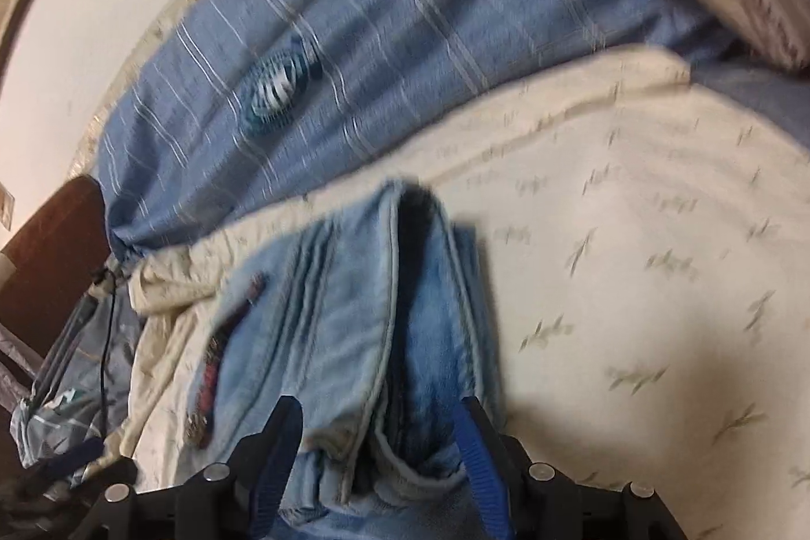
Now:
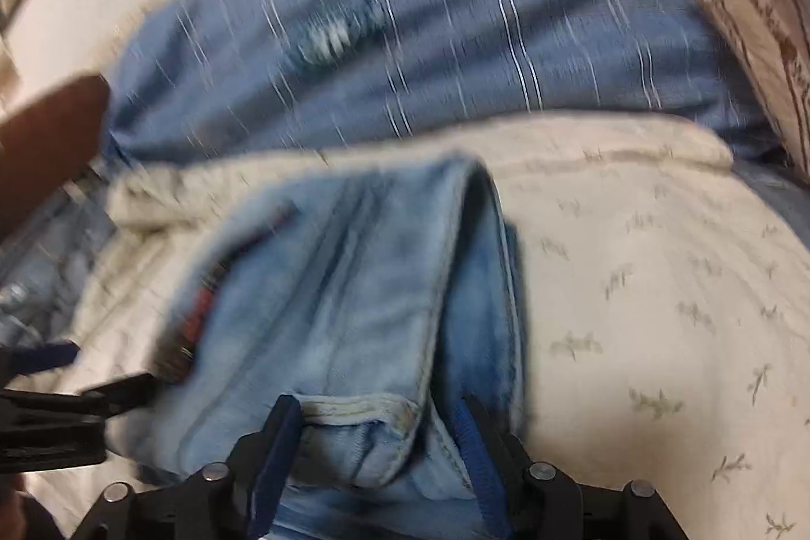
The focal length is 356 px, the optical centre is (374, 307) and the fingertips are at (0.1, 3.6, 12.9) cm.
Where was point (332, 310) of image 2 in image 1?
[296, 361]
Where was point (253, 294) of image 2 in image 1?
[242, 361]
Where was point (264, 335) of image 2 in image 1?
[255, 394]
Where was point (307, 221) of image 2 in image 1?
[274, 286]
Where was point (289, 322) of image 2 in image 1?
[270, 378]
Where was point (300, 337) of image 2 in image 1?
[282, 390]
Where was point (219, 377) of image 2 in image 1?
[223, 436]
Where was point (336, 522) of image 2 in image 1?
[343, 539]
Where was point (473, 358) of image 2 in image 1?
[439, 373]
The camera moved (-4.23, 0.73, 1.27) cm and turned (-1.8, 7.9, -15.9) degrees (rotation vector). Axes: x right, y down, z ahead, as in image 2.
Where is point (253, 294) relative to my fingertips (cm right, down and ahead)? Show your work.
In image 1: (242, 361)
Lens distortion: small
Without the rotation = (242, 361) rotated by (1.8, -7.9, 15.9) degrees = (175, 305)
Parallax in x = 175 - 253 = -78 px
Pixels from centre = 175 - 374 = -199 px
Depth = (focal length * move right - pixels from centre * move ahead) / parallax = (356 * (-4.23) - (-199) * 1.27) / (-78) = (-1505.88 - (-252.73)) / (-78) = -1253.15 / (-78) = 16.1 cm
Right of the camera ≈ -5.8 cm
Down from the camera ≈ -0.6 cm
Offset = (right, down, depth) - fingertips = (-5.8, -0.6, 16.1) - (0.1, 3.6, 12.9) = (-5.9, -4.2, 3.2) cm
Would the fingertips close on that exact spot? no
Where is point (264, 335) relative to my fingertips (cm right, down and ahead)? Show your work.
In image 1: (255, 394)
Lens distortion: small
Without the rotation = (255, 394) rotated by (1.8, -7.9, 15.9) degrees = (180, 343)
Parallax in x = 180 - 264 = -84 px
Pixels from centre = 180 - 374 = -194 px
Depth = (focal length * move right - pixels from centre * move ahead) / parallax = (356 * (-4.23) - (-194) * 1.27) / (-84) = (-1505.88 - (-246.38)) / (-84) = -1259.5 / (-84) = 15.0 cm
Right of the camera ≈ -4.8 cm
Down from the camera ≈ 1.2 cm
Offset = (right, down, depth) - fingertips = (-4.8, 1.2, 15.0) - (0.1, 3.6, 12.9) = (-4.9, -2.4, 2.1) cm
Would the fingertips close on that exact spot? no
